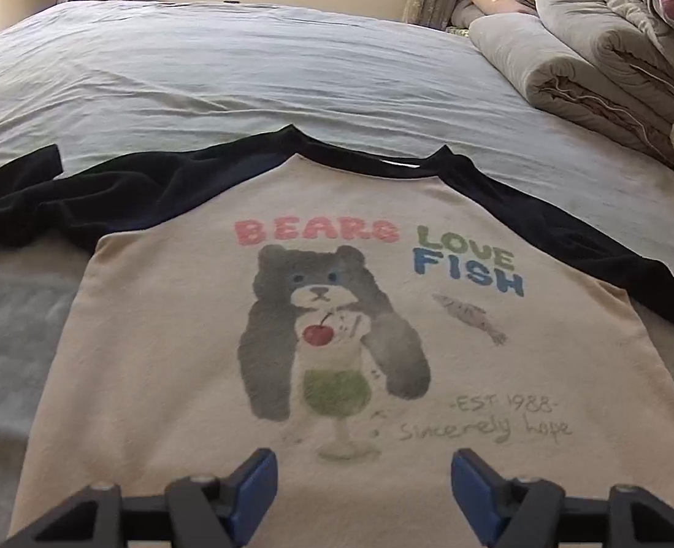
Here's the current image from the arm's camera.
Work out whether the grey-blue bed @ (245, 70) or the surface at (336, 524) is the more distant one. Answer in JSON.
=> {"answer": "grey-blue bed @ (245, 70)"}
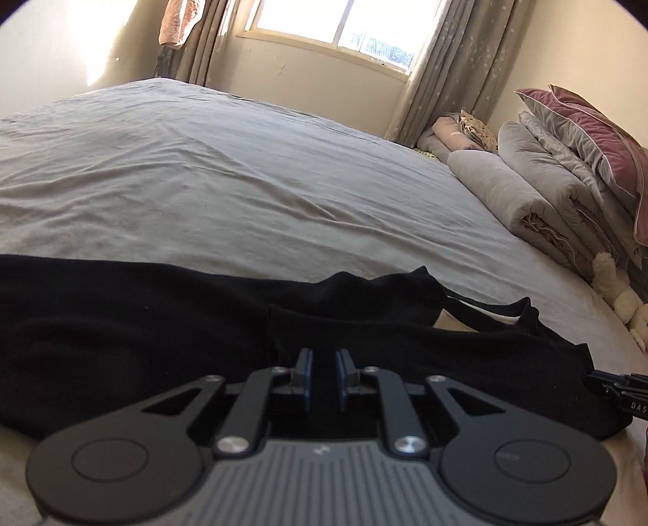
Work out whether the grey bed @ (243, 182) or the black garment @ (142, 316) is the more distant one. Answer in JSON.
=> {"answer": "grey bed"}
